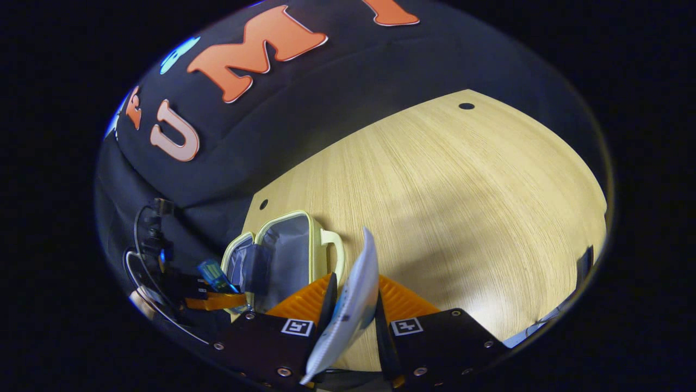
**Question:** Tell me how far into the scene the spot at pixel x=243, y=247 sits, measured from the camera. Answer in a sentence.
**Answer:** The estimated depth of the spot at pixel x=243, y=247 from the camera is 48.1 centimetres.

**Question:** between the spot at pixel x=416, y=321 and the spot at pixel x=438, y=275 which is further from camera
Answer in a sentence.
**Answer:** Seen from the camera, of the spot at pixel x=416, y=321 and the spot at pixel x=438, y=275 the further one is the spot at pixel x=438, y=275.

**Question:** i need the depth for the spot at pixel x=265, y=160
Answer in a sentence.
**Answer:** The spot at pixel x=265, y=160 has a depth from the camera of 60.0 centimetres.

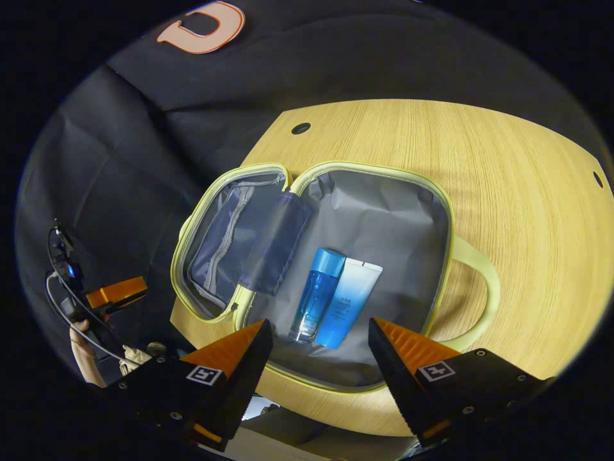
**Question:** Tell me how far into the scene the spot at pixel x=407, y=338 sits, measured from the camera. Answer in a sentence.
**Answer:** The estimated depth of the spot at pixel x=407, y=338 from the camera is 10.1 centimetres.

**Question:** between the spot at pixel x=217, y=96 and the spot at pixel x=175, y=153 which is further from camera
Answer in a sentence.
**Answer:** Seen from the camera, of the spot at pixel x=217, y=96 and the spot at pixel x=175, y=153 the further one is the spot at pixel x=175, y=153.

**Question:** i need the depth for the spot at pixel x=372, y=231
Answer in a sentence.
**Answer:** The spot at pixel x=372, y=231 has a depth from the camera of 26.3 centimetres.

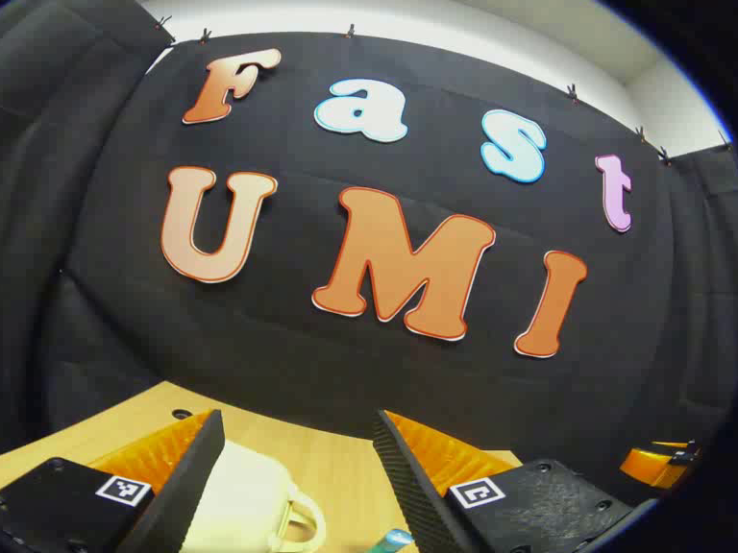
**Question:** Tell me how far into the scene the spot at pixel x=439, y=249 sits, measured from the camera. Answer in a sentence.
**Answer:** The estimated depth of the spot at pixel x=439, y=249 from the camera is 73.9 centimetres.

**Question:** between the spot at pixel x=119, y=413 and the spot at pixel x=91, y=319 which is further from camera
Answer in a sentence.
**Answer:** Seen from the camera, of the spot at pixel x=119, y=413 and the spot at pixel x=91, y=319 the further one is the spot at pixel x=91, y=319.

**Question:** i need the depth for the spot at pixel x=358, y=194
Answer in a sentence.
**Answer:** The spot at pixel x=358, y=194 has a depth from the camera of 72.2 centimetres.

